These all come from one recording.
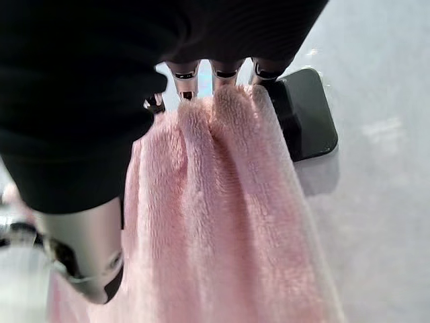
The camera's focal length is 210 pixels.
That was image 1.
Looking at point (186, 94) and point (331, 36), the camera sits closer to point (186, 94).
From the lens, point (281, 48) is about 0.10 m away.
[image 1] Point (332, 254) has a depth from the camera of 0.19 m.
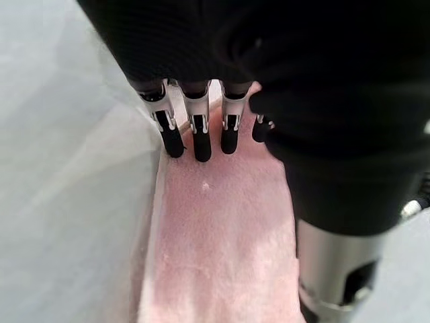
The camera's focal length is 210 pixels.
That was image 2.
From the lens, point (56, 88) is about 0.14 m away.
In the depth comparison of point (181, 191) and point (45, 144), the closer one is point (45, 144).
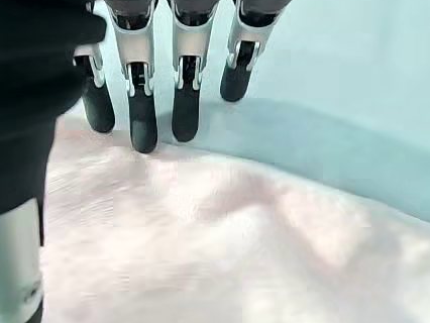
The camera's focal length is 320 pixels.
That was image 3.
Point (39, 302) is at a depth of 0.08 m.
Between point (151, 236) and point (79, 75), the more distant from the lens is point (151, 236).
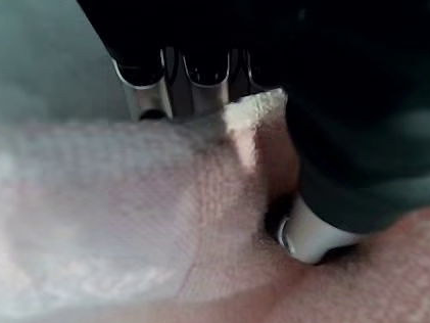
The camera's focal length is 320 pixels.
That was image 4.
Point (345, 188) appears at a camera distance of 0.07 m.
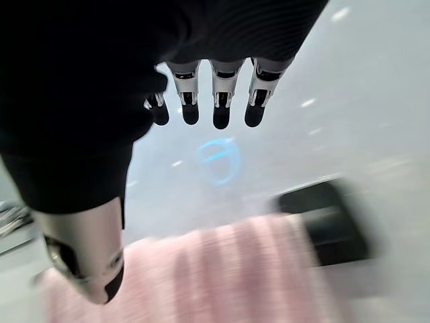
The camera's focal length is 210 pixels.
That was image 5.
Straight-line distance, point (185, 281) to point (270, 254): 0.10 m.
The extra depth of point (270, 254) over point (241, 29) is 0.13 m.
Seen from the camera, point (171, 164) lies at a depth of 0.38 m.
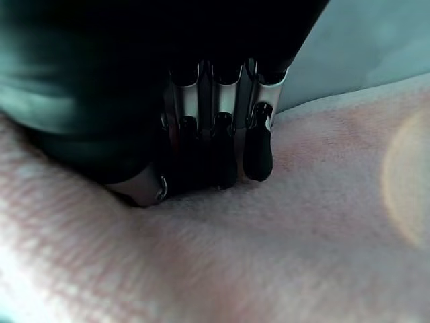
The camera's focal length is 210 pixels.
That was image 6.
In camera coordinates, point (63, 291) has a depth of 0.06 m.
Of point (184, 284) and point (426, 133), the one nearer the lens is point (184, 284).
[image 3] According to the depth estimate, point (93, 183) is 0.17 m from the camera.
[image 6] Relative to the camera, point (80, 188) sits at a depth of 0.06 m.
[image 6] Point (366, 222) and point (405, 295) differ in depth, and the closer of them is point (405, 295).
